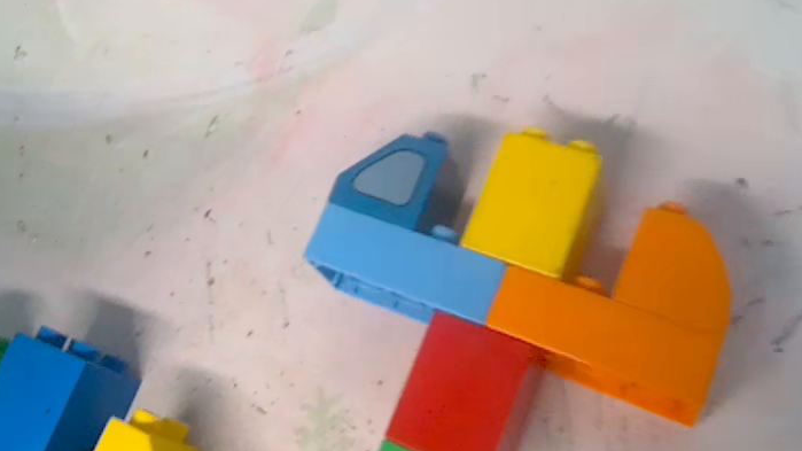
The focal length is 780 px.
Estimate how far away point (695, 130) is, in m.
0.272
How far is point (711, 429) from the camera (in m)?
0.238
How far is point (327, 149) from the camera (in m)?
0.305
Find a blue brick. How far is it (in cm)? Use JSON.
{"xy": [62, 388], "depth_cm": 25.7}
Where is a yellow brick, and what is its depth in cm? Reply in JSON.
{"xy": [536, 210], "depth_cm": 24.1}
